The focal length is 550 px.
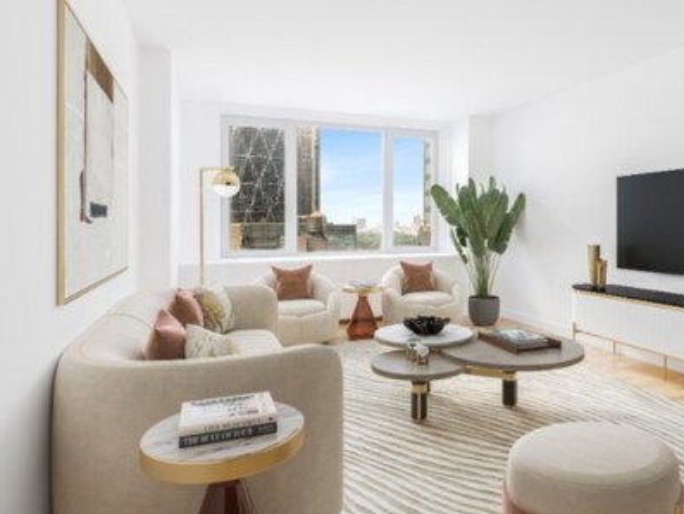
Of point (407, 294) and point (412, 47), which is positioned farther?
point (407, 294)

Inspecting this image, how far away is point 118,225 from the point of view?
340cm

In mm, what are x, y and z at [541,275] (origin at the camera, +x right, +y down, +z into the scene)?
(2238, 204, 5931)

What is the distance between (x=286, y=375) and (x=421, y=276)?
406 centimetres

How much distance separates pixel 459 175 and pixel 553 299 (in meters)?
2.21

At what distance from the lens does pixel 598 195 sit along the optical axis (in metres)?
4.99

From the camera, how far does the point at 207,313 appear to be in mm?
3909

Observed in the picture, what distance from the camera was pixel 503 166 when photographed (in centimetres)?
663

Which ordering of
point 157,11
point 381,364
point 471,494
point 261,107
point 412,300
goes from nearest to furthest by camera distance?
1. point 471,494
2. point 381,364
3. point 157,11
4. point 412,300
5. point 261,107

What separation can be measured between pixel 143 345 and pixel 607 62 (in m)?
4.27

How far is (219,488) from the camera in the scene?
5.49 feet

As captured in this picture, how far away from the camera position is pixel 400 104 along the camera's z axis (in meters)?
6.36

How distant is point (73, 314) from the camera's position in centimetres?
249

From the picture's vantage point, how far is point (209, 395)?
1.90 m

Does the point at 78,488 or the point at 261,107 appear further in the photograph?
the point at 261,107

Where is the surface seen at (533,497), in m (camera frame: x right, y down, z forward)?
(0.59, 0.73, 1.65)

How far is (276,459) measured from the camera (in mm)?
1503

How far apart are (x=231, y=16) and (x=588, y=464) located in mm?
3524

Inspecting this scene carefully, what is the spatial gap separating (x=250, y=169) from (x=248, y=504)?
5.62m

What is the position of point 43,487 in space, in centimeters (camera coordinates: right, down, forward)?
(-101, 79, 212)

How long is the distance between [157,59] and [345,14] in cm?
181

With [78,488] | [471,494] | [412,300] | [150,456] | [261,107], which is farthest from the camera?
[261,107]

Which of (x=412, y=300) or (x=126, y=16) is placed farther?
(x=412, y=300)
